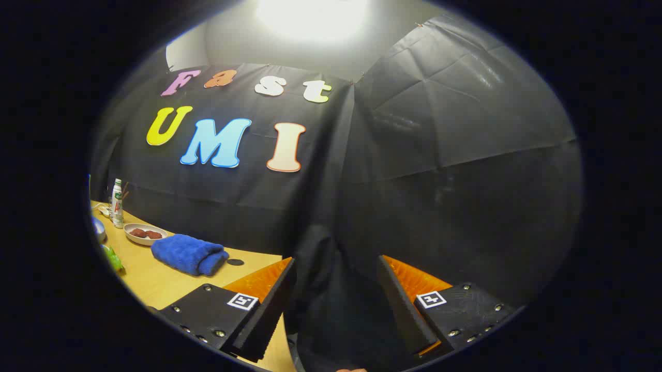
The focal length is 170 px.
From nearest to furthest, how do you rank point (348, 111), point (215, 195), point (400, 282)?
point (400, 282) → point (215, 195) → point (348, 111)

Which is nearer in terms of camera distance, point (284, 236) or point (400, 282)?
point (400, 282)

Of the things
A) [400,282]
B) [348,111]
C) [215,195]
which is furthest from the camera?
[348,111]

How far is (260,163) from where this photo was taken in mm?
550

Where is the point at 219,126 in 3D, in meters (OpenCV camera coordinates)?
(-0.455, -0.279, 0.482)

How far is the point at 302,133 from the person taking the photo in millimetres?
604

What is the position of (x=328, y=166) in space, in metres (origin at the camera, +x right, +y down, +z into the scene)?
(-0.029, -0.099, 0.627)

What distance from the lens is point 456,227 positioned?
0.288 metres

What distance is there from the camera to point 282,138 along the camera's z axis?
57.5 cm

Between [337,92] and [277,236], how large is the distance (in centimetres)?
72.2

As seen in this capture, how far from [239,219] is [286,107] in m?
0.540

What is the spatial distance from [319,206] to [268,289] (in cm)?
53.4

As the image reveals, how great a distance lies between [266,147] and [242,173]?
0.455ft

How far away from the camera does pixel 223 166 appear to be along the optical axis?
0.496m

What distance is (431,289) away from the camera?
0.070 metres

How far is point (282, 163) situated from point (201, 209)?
0.390m

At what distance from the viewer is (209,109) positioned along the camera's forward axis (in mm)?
462

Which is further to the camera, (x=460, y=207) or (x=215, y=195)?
(x=215, y=195)

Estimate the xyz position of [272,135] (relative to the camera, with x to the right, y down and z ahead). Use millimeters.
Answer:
(-236, -231, 562)

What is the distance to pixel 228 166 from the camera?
19.73 inches

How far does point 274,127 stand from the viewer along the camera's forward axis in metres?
0.564

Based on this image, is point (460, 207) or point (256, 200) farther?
point (256, 200)

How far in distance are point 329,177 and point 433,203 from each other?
390 millimetres
